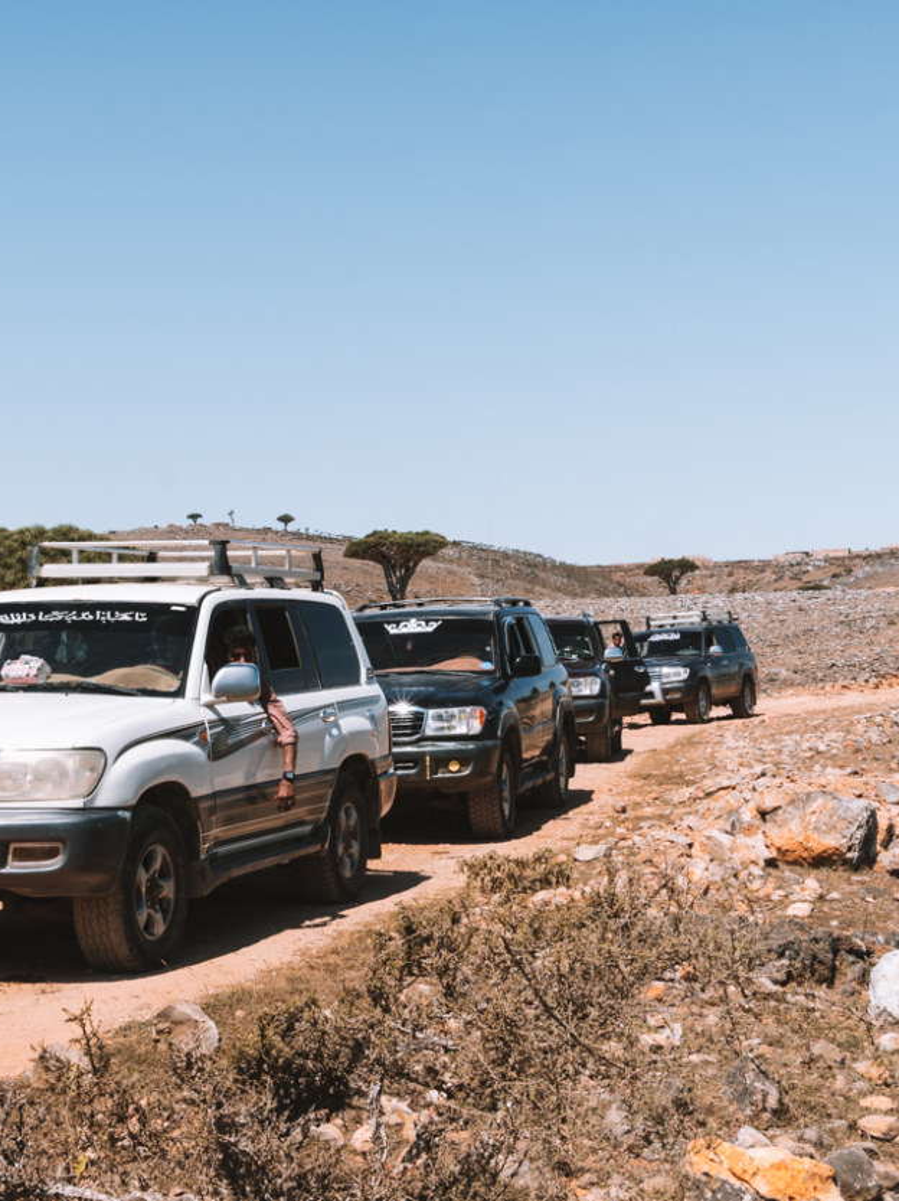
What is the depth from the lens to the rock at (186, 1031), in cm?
605.9
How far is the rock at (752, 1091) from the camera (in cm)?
540.6
